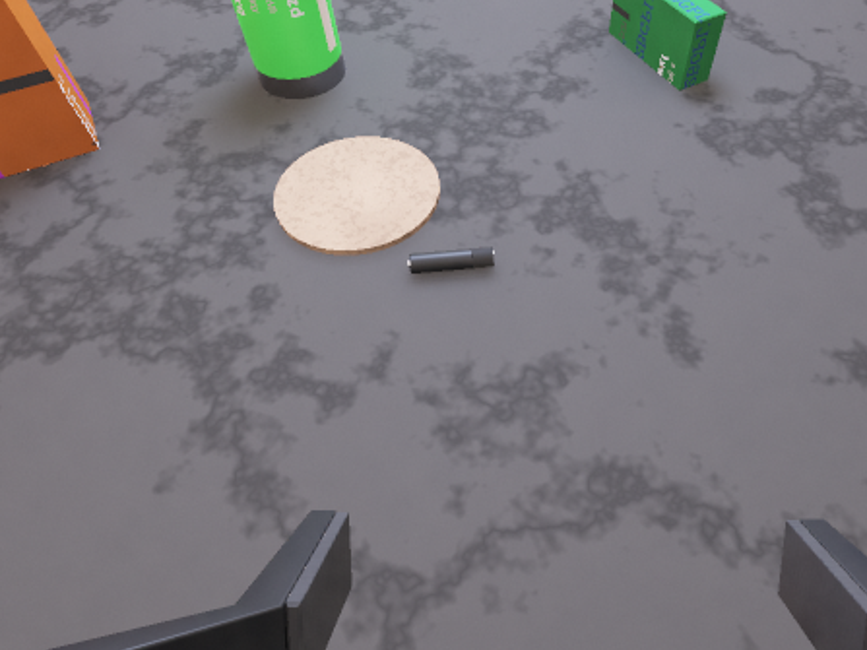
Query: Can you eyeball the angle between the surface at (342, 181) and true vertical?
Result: About 90 degrees
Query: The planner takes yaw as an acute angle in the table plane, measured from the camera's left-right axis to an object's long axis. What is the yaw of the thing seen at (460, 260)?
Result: About 3 degrees
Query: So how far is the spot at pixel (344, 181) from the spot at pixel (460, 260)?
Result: About 0.098 metres
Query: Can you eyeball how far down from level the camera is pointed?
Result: About 53 degrees
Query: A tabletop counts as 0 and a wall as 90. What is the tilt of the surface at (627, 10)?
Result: About 90 degrees
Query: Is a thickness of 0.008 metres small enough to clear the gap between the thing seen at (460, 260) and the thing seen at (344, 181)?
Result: Yes
